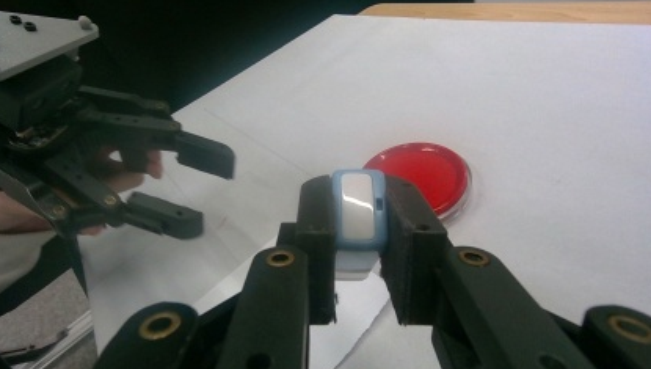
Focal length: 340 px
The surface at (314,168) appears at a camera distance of 0.303 m.
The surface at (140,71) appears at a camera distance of 0.801 m.
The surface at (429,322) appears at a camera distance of 0.078 m.
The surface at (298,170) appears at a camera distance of 0.308 m.
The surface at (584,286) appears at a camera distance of 0.165 m.
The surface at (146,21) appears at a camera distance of 0.760 m.
